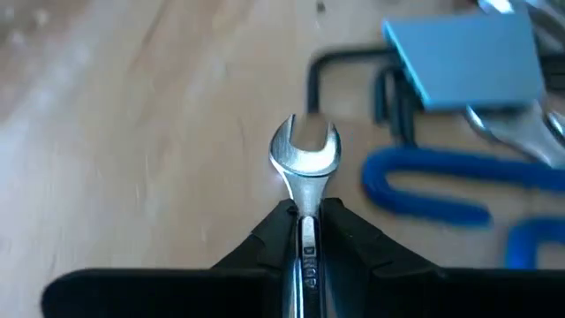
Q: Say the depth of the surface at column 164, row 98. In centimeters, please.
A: About 12.1 cm.
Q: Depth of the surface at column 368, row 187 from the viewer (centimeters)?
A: About 10.3 cm.
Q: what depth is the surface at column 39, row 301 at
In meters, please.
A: About 0.096 m.
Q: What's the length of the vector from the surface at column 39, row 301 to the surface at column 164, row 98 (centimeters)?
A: About 8.5 cm.
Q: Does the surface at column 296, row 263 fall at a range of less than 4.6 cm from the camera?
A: No.
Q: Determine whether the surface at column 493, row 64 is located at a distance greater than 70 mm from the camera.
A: Yes.
